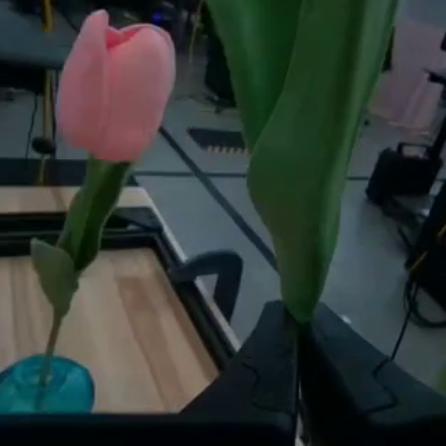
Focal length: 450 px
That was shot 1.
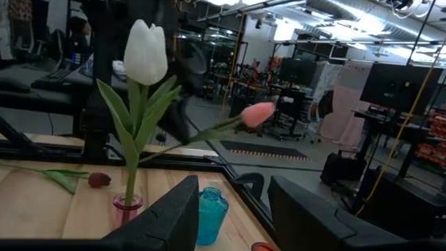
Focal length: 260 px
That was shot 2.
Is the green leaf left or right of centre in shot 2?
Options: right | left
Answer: left
